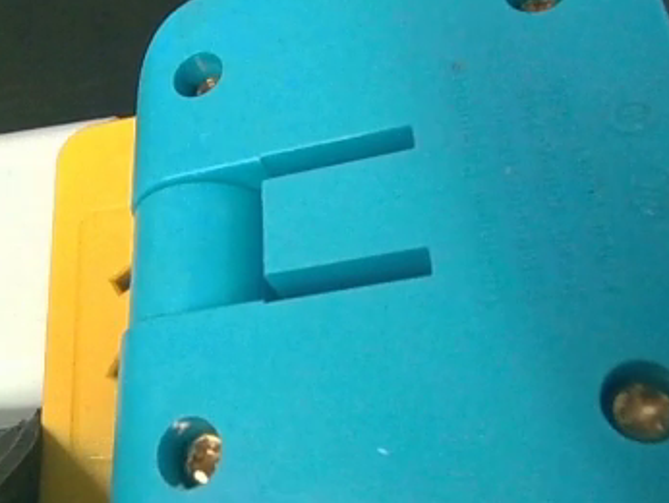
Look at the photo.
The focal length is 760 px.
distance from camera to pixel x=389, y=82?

about 72 mm

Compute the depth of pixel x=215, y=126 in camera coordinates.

about 76 mm

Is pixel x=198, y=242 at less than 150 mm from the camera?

yes

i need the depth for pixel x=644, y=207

about 60 mm

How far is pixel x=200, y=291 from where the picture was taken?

about 71 mm

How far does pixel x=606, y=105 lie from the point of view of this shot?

about 65 mm

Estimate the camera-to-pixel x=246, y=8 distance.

about 81 mm

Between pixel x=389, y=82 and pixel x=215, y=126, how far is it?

about 18 mm

